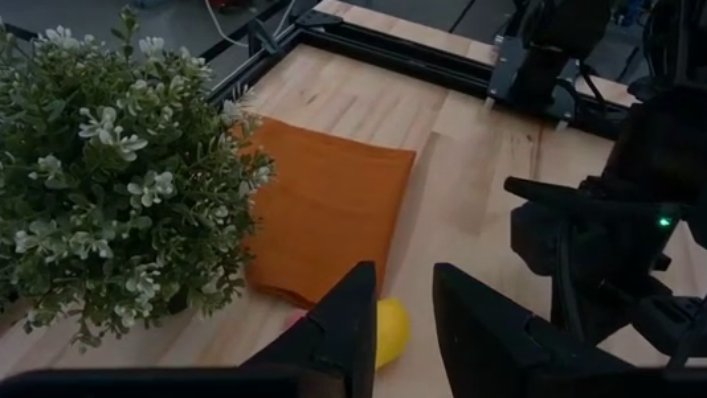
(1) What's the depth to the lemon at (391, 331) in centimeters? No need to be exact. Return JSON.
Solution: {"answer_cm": 32}
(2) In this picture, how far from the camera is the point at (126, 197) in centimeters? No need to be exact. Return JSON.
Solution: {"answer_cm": 22}
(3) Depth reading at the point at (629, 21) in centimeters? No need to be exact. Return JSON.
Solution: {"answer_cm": 292}
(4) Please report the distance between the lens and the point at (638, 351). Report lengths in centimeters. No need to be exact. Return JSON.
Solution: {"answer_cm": 37}
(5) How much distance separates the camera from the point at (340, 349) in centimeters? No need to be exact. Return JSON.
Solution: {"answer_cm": 6}
